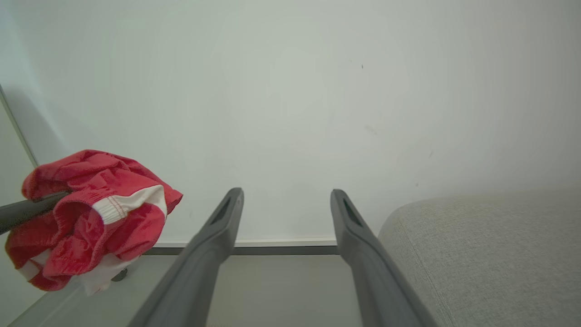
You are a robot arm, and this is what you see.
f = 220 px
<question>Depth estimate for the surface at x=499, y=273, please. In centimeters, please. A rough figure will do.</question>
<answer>About 24 centimeters</answer>
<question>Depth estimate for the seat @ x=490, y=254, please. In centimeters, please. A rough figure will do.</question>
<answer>About 27 centimeters</answer>
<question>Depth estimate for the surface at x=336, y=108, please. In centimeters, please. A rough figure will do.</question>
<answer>About 59 centimeters</answer>
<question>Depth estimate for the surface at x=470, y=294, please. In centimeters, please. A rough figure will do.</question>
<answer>About 24 centimeters</answer>
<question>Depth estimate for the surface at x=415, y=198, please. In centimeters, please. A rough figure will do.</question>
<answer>About 66 centimeters</answer>
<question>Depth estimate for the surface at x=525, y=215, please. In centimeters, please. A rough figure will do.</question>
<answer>About 30 centimeters</answer>
